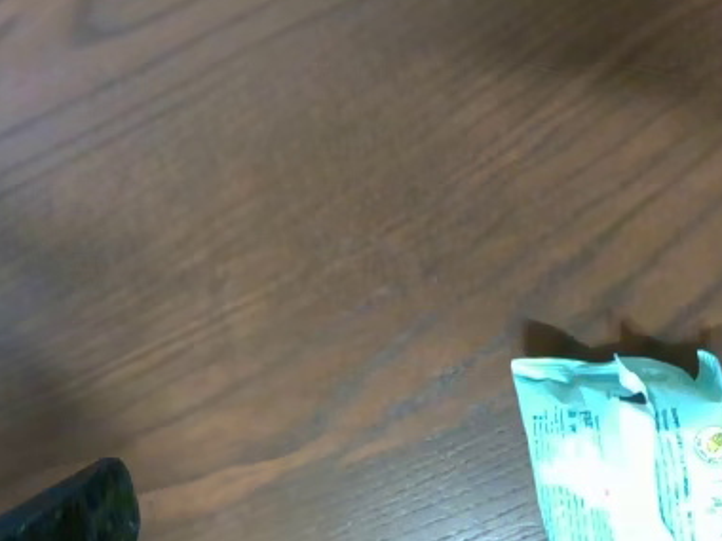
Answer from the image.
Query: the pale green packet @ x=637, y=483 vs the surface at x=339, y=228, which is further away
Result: surface at x=339, y=228
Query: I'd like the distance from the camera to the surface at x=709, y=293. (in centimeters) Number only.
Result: 22.3
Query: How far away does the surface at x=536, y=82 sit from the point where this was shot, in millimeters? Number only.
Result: 252
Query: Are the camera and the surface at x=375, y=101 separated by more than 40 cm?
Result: no
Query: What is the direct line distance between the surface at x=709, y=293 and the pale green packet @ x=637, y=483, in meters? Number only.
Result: 0.078
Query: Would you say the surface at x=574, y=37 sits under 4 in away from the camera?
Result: no
